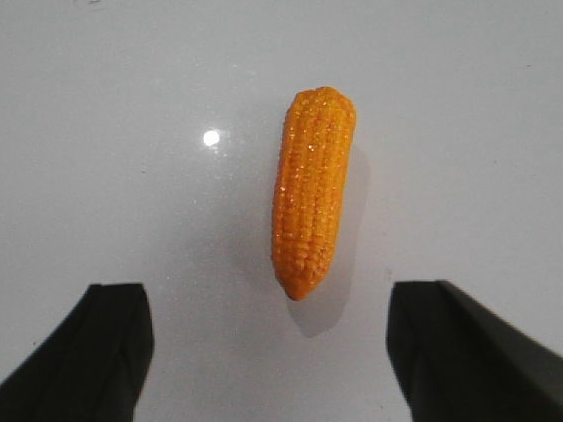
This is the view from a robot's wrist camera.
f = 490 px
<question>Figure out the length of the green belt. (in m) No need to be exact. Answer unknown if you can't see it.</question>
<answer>unknown</answer>
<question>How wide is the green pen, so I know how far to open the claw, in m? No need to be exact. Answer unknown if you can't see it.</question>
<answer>unknown</answer>
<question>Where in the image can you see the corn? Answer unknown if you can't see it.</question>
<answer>313,191</answer>
